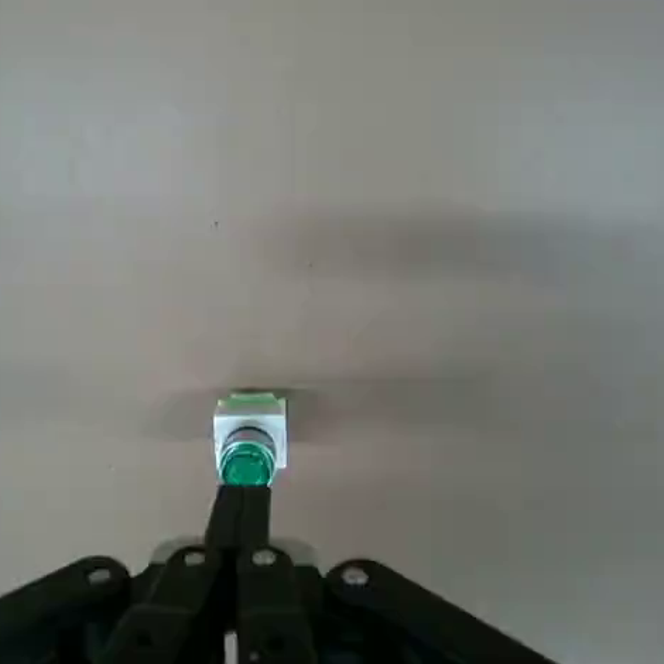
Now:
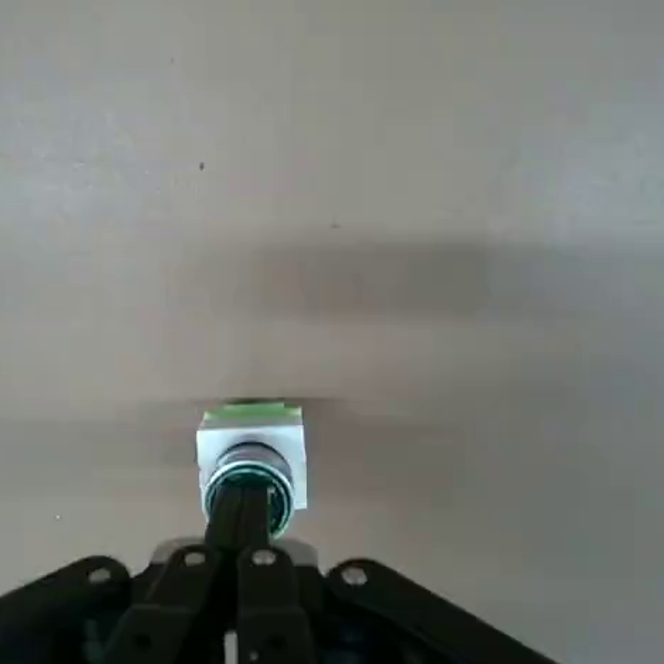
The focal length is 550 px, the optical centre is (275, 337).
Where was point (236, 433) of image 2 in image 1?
[240, 418]
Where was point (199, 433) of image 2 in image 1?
[215, 418]
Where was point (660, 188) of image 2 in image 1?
[548, 242]
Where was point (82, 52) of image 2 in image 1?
[131, 146]
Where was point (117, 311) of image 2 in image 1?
[154, 328]
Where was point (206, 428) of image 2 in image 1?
[220, 414]
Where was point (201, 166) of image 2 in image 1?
[215, 225]
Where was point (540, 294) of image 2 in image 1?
[461, 318]
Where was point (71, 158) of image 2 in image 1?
[122, 220]
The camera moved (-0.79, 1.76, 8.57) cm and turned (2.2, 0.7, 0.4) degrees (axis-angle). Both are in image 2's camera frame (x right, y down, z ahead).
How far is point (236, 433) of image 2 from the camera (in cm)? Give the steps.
Same point in image 1: (240, 418)
Lens distortion: small
Without the rotation = (240, 418) rotated by (-2.2, -0.7, -0.4) degrees = (234, 440)
Shift in y = 440 - 433 = 7 px, too small to triangulate
Depth by eye ≈ 19.4 cm
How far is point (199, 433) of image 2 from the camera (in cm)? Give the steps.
Same point in image 1: (215, 418)
Lens distortion: small
Without the rotation = (215, 418) rotated by (-2.2, -0.7, -0.4) degrees = (208, 440)
Shift in x = 208 - 199 = 9 px, too small to triangulate
Depth by eye ≈ 19.5 cm
